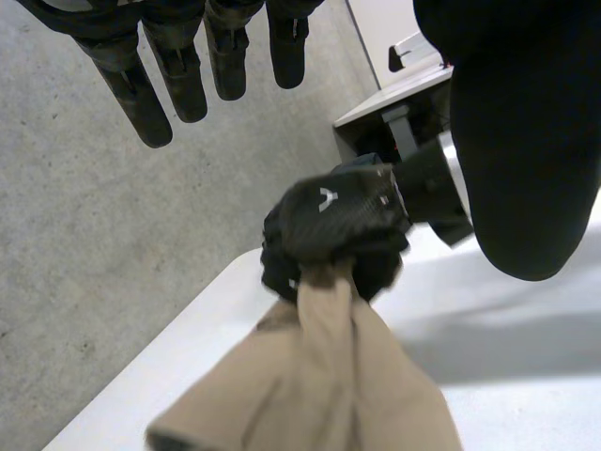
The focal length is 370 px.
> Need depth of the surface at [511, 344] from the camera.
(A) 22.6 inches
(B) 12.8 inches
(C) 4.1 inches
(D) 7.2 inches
B
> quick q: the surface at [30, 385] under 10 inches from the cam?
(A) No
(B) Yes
A
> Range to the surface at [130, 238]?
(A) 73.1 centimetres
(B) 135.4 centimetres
A
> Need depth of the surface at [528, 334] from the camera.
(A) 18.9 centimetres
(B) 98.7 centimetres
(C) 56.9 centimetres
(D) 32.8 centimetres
D
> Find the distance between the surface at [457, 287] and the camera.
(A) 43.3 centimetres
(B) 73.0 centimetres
A
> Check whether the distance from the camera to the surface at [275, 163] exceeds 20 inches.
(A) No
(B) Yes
B
